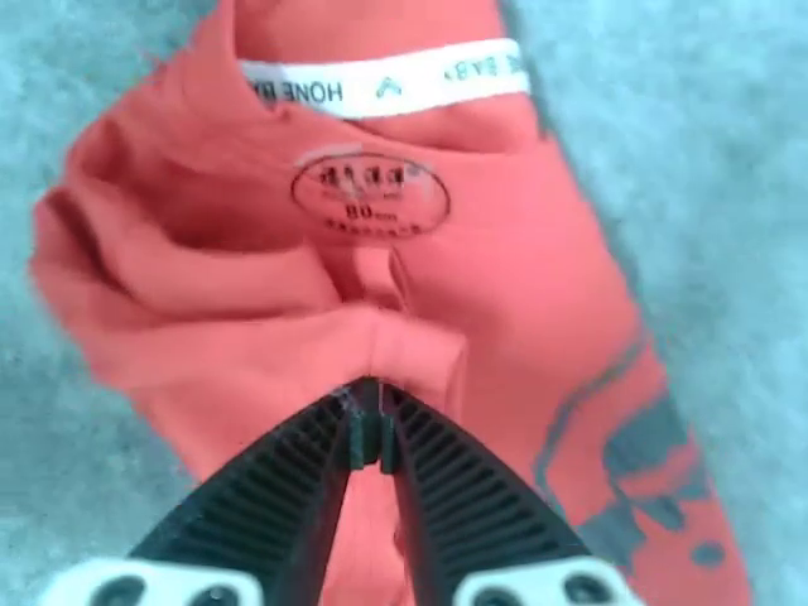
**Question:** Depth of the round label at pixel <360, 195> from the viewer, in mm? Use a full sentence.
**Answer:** Seen from the camera, the round label at pixel <360, 195> lies at a depth of 118 millimeters.

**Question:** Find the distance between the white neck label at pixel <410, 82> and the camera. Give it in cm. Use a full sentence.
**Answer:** From the lens, the white neck label at pixel <410, 82> is about 11.3 centimeters away.

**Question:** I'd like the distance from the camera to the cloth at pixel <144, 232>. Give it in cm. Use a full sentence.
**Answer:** The distance from the camera to the cloth at pixel <144, 232> is 11.9 centimeters.

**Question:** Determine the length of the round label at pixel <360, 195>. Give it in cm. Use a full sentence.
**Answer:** A ruler laid along the round label at pixel <360, 195> would read about 3.3 centimeters.

